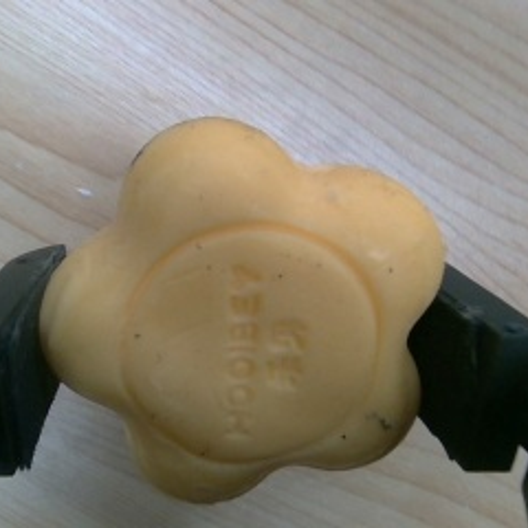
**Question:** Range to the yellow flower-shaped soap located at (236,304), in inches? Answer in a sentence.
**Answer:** The yellow flower-shaped soap located at (236,304) is at a depth of 2.5 in.

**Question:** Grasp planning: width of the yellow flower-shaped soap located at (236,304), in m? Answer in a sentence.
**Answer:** The breadth of the yellow flower-shaped soap located at (236,304) is about 0.060 m.

